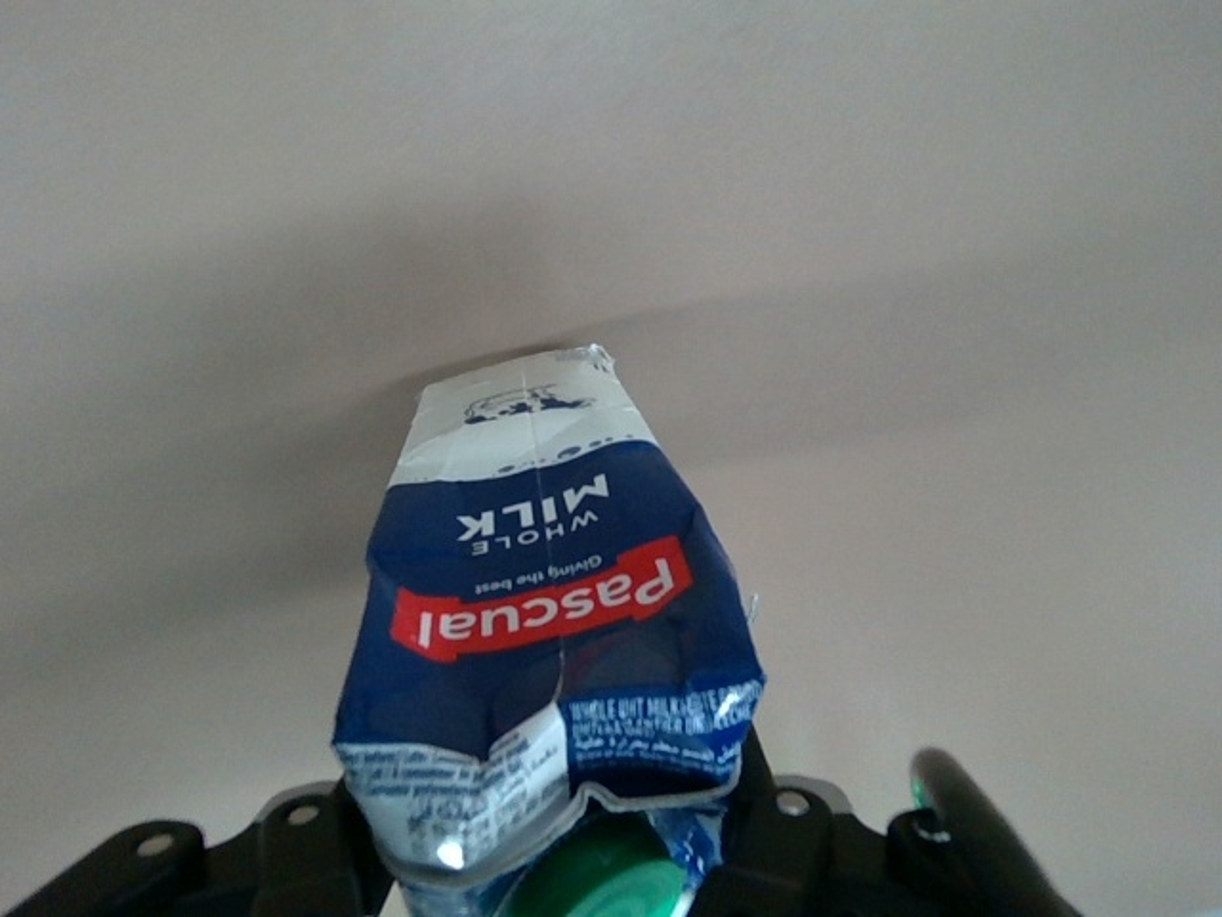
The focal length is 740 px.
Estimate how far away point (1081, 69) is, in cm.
29.3
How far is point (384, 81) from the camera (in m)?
0.266
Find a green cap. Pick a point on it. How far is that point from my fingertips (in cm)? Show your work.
Where the fingertips would meet: at (567, 730), depth ≈ 16.4 cm
Green cap: at (613, 868), depth ≈ 10.9 cm
Ahead = object depth - fingertip depth = 10.9 - 16.4 = -5.5 cm
Right of the fingertips ≈ 1.1 cm
Down from the fingertips ≈ 0.1 cm
Total distance = √(ahead² + right² + down²) = √((-5.5)² + 1.1² + 0.1²) = 5.6 cm
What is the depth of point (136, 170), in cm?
26.9
